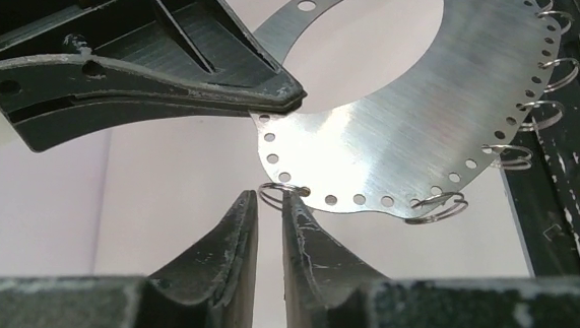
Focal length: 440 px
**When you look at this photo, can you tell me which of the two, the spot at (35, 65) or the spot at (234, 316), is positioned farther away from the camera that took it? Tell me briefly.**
the spot at (35, 65)

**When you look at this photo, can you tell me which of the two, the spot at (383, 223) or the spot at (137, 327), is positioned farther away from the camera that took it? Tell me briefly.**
the spot at (383, 223)

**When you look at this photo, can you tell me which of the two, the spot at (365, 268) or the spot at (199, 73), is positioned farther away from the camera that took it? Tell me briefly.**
the spot at (199, 73)

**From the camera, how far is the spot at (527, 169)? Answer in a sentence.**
The spot at (527, 169) sits about 14.6 inches away.

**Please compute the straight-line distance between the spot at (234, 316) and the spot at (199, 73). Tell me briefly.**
Roughly 4.8 inches.

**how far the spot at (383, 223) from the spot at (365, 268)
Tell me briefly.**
Best guess: 14.3 inches.

